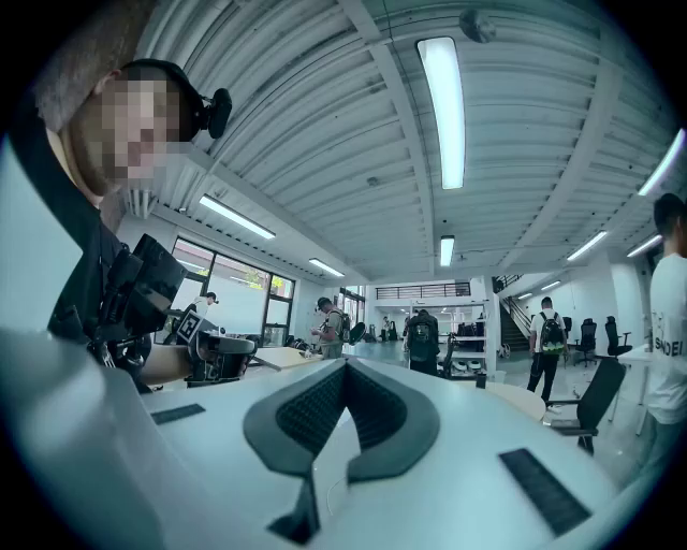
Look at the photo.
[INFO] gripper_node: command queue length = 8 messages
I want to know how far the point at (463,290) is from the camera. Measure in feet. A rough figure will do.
I'd say 21 feet.
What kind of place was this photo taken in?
It was taken inside a large, open room with white walls, a ribbed ceiling, long ceiling lights, tables and office chairs.
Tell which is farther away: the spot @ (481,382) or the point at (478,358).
The point at (478,358) is more distant.
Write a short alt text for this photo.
Fisheye view of a bright indoor workspace, with a person in a dark cap close to the camera on the left and several people standing further back.
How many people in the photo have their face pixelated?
One person has a pixelated face.
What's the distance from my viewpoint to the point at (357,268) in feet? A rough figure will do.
14 feet.
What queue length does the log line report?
8 messages
